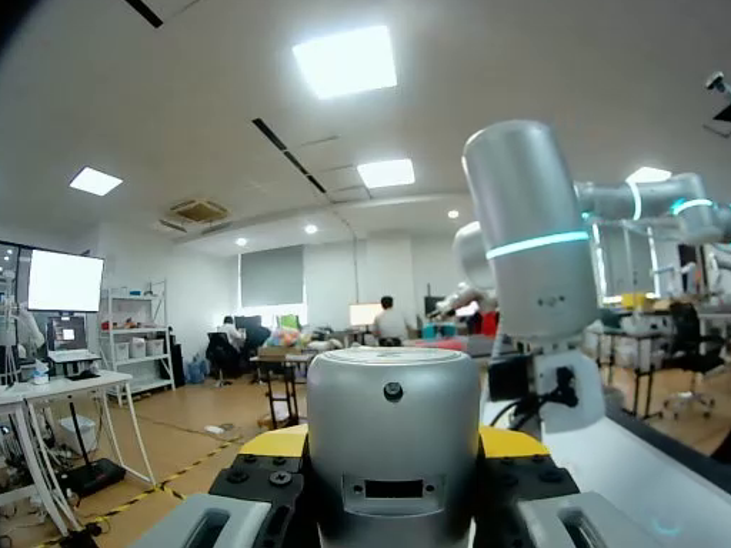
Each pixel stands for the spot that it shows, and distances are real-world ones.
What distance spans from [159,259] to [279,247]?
2.252m

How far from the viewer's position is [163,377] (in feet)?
12.972

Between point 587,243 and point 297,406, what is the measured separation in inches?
123.96

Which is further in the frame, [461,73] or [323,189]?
[323,189]

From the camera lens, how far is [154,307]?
4154 mm

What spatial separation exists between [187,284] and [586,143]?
624.1cm

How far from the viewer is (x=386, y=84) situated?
187.3 centimetres

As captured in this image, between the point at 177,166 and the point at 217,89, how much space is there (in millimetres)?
1253

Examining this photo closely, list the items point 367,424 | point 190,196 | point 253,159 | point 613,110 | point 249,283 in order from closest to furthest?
point 367,424
point 613,110
point 253,159
point 190,196
point 249,283

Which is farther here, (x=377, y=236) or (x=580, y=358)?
(x=377, y=236)

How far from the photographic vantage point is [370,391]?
73 millimetres

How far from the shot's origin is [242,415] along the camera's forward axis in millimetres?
2852

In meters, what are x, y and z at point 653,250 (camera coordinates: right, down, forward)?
(4.745, -0.540, 3.333)

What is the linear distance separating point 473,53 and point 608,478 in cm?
225.1

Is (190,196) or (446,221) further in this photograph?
(446,221)

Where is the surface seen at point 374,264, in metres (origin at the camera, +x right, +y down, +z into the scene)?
(0.155, -0.157, 5.116)

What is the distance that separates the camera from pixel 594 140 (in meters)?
2.278

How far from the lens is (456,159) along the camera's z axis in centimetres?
309.7

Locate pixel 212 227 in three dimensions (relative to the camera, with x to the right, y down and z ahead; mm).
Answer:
(-2589, -813, 4595)

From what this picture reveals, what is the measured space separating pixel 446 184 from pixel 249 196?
2584mm

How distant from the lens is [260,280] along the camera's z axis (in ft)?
17.635

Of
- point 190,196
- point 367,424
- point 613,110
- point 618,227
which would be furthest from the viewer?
point 618,227

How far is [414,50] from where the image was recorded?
5.190 feet
